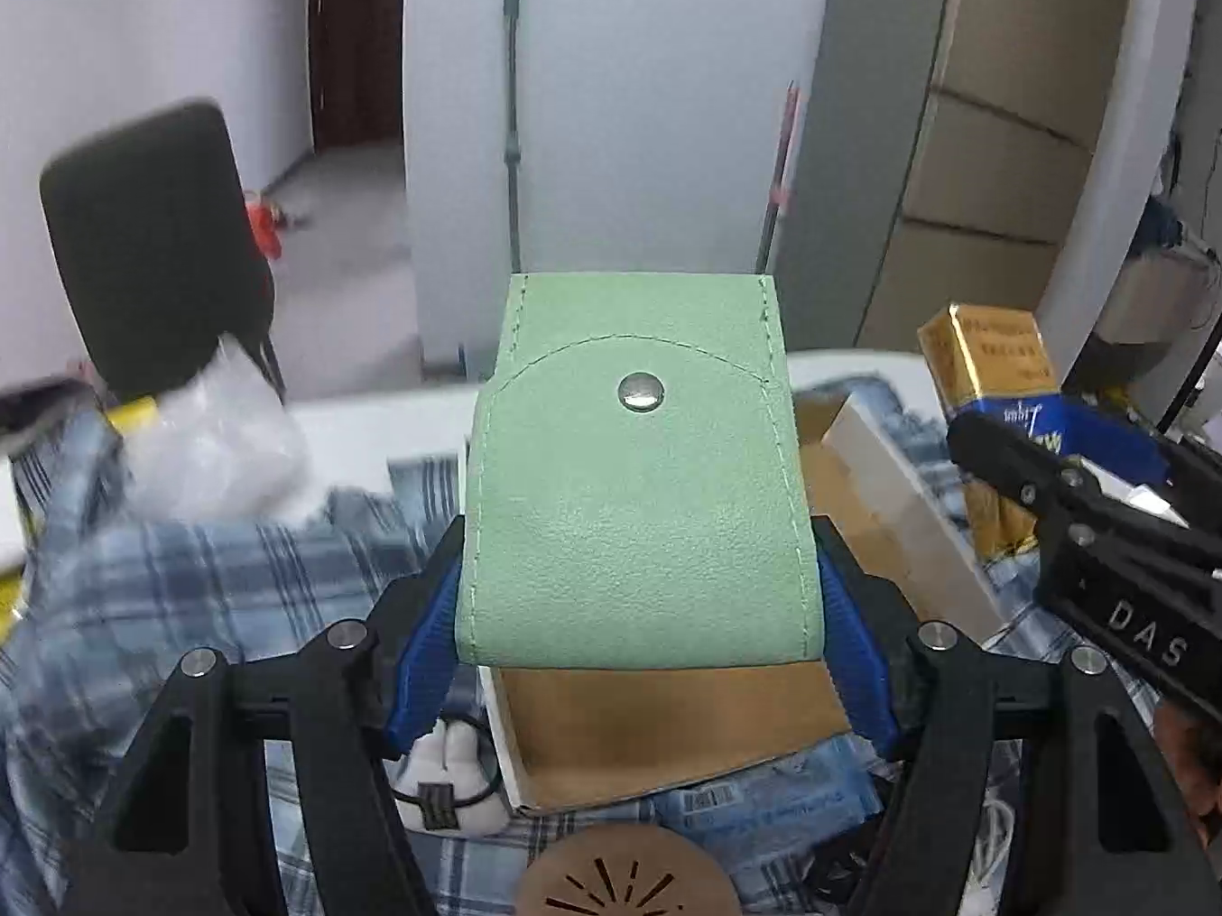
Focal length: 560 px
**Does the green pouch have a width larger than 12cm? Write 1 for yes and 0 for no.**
0

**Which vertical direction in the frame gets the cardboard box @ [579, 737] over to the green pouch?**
up

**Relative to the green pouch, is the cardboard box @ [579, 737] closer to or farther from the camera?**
farther

